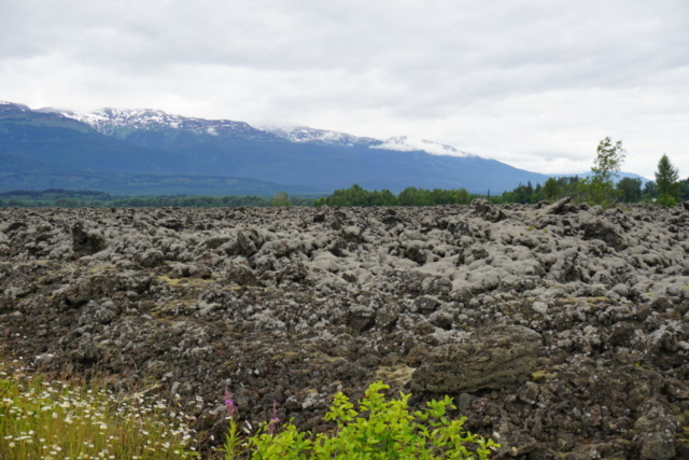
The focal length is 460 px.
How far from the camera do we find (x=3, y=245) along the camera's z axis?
17.2 meters

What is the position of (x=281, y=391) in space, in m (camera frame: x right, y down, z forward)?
(-0.91, 2.34, 6.68)

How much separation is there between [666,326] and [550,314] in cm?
170

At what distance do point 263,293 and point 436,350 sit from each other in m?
5.03

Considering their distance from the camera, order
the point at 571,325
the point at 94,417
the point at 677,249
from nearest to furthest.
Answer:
the point at 94,417 → the point at 571,325 → the point at 677,249

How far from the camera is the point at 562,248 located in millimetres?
12586

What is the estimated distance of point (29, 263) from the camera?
1400 cm

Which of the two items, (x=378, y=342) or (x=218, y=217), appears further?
(x=218, y=217)

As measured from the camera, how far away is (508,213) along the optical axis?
19.1 metres

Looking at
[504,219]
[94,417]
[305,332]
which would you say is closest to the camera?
[94,417]

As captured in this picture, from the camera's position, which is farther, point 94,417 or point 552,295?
point 552,295

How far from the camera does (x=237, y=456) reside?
18.7 ft

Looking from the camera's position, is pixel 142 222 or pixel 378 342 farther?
pixel 142 222

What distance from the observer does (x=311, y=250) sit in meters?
14.2

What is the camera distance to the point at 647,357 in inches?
236

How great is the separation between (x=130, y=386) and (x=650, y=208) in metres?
38.5

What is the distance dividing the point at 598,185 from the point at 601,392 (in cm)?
3763

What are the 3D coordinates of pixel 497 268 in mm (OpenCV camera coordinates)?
(3456, 873, 10391)

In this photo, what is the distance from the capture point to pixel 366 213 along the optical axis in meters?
27.3

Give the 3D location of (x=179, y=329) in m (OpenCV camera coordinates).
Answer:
(-3.07, 1.84, 8.57)

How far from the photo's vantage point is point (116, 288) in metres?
10.8

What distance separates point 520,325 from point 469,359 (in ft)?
5.47

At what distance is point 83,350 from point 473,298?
283 inches
